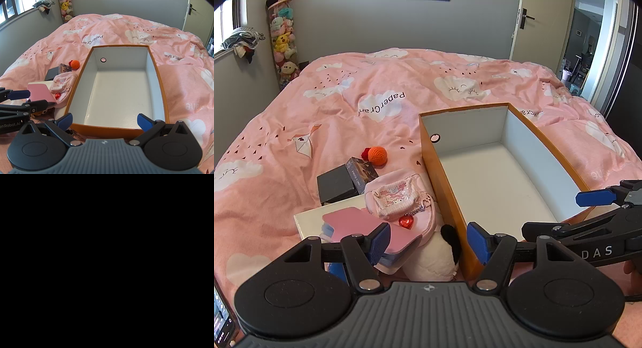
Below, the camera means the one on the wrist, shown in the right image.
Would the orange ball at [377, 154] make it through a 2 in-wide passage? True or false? true
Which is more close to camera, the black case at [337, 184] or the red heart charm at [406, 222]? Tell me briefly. Should be the red heart charm.
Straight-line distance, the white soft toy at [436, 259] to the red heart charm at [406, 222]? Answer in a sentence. That's roughly 2.3 in.
